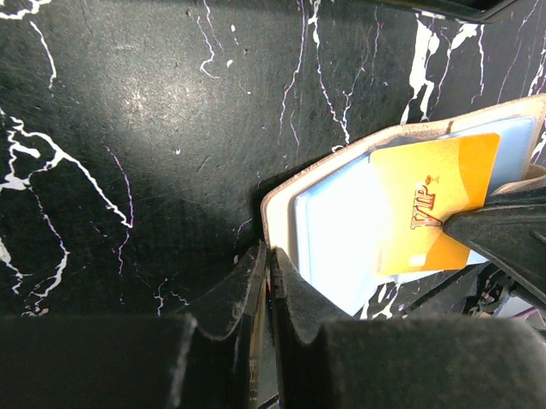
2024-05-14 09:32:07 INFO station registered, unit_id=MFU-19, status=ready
Prompt: camera to the spot at x=153, y=228 distance pls
Response: about 4.6 inches

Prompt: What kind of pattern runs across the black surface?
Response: It has irregular white, marble-like veins and streaks.

Prompt: Between the spot at x=268, y=391 and the gold VIP card at x=428, y=200, how far is it?
Response: about 5.4 inches

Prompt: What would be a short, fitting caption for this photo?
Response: Gripper at a wallet of cards

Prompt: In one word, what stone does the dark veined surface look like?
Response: Marble

Prompt: In terms of distance from the camera, does the gold VIP card at x=428, y=200 exceed the spot at x=62, y=265? Answer yes or no.
Response: yes

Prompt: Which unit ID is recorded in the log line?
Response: MFU-19

